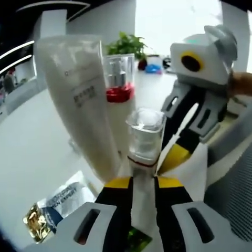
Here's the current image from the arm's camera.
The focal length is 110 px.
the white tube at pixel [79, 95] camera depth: 7 cm
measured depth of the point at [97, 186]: 16 cm
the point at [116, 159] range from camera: 13 cm
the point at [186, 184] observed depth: 14 cm
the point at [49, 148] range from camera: 23 cm
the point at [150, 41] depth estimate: 166 cm
